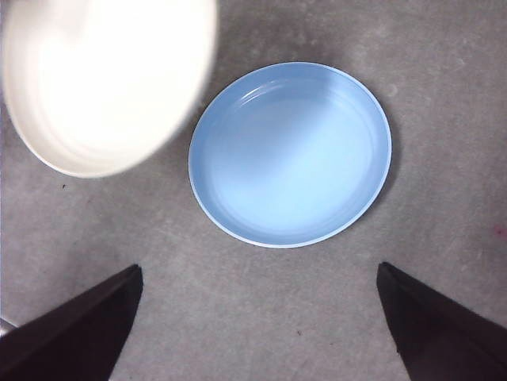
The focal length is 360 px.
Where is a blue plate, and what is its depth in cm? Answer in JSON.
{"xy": [291, 155], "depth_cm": 37.1}
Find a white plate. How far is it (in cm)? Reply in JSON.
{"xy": [103, 79], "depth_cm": 30.3}
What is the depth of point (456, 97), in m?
0.358
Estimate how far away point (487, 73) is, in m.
0.360
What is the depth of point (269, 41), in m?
0.434
